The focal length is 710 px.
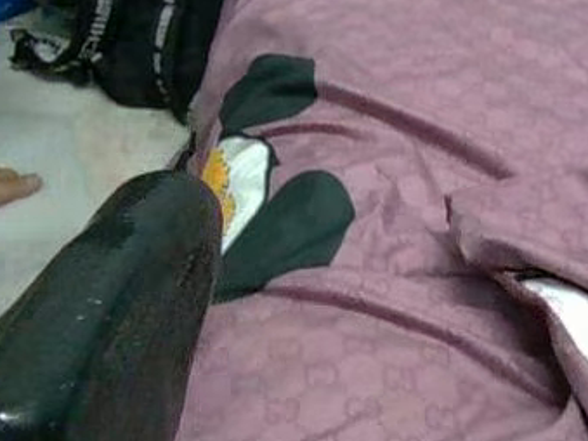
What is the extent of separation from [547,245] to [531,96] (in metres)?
0.220

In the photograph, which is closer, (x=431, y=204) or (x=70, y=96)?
(x=431, y=204)

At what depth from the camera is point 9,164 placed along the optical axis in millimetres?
1087

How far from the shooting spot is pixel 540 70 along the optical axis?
53.9 centimetres

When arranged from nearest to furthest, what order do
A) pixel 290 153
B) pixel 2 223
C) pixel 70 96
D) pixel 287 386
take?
pixel 287 386 → pixel 290 153 → pixel 2 223 → pixel 70 96

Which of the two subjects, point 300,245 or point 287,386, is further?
point 300,245

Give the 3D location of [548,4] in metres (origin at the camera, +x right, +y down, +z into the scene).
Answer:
(0.235, -0.200, 0.616)

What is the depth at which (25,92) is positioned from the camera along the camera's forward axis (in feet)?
3.956

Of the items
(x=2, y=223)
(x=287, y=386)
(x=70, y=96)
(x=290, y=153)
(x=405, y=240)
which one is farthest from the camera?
(x=70, y=96)

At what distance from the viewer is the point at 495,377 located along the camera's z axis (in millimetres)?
328

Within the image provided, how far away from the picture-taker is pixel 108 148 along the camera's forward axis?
1116 millimetres

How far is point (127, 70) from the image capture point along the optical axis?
114.1 cm

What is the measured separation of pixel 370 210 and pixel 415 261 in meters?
0.048

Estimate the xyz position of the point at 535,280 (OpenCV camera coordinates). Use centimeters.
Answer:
(11.3, 2.8, 32.1)

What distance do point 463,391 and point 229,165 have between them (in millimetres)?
258

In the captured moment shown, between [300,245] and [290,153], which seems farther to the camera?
[290,153]

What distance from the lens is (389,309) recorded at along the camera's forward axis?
0.346 meters

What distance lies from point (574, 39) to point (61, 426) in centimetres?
59.7

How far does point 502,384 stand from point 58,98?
1.033 meters

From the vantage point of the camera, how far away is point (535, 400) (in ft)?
1.045

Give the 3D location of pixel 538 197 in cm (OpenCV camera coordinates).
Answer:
(12.9, -1.2, 35.9)

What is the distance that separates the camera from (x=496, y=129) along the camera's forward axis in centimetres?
48.2

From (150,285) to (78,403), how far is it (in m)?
0.017
